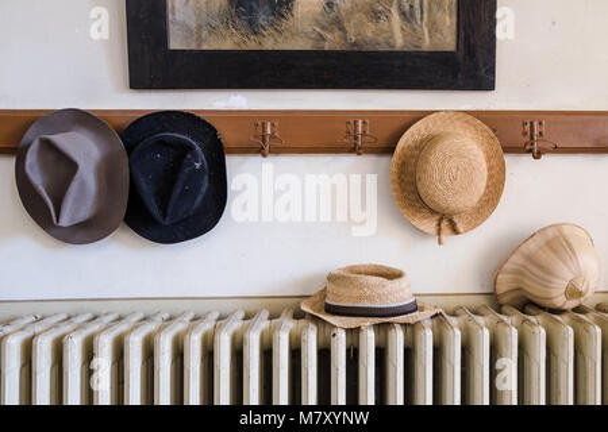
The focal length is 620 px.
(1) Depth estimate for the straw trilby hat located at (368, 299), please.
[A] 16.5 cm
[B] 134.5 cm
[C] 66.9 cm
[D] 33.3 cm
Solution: [B]
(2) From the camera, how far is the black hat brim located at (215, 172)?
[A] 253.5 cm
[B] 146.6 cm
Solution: [B]
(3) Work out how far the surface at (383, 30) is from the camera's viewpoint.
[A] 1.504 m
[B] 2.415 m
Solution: [A]
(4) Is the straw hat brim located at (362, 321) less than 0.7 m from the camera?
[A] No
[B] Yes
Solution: [A]
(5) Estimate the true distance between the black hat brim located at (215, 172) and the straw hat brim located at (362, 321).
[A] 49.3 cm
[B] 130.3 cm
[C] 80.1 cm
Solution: [A]
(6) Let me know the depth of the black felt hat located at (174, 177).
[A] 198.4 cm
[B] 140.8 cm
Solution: [B]
